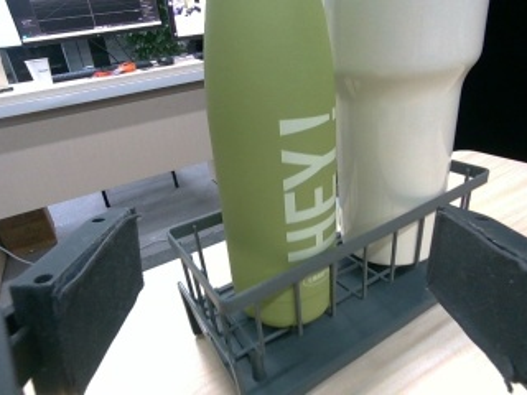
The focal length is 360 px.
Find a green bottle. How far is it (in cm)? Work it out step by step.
Location: (275, 155)
Edges: (210, 147), (335, 135)
Apparent size = √((335 − 210)² + (147 − 135)²) = 126 px
Actual size ≈ 6.5 cm
Depth = focal length × actual size ÷ apparent size = 360 × 6.5 ÷ 126 = 18.6 cm
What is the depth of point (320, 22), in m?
0.166
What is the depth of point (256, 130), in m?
0.168
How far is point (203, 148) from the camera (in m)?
1.631
